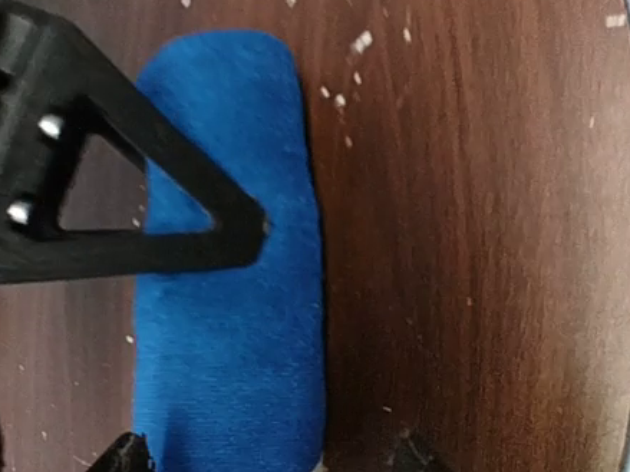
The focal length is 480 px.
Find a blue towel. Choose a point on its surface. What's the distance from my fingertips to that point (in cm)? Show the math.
Where the fingertips would meet: pixel (268, 461), depth ~ 9.3 cm
Blue towel: pixel (230, 340), depth ~ 12.3 cm
Ahead = object depth - fingertip depth = 12.3 - 9.3 = 3.0 cm
Right of the fingertips ~ -1.0 cm
Down from the fingertips ~ -1.9 cm
Straight-line distance = sqrt(ahead**2 + right**2 + down**2) = sqrt(3.0**2 + (-1.0)**2 + (-1.9)**2) = 3.7 cm
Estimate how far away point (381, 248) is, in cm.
14.7
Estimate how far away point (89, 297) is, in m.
0.236
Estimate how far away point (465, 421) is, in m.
0.124
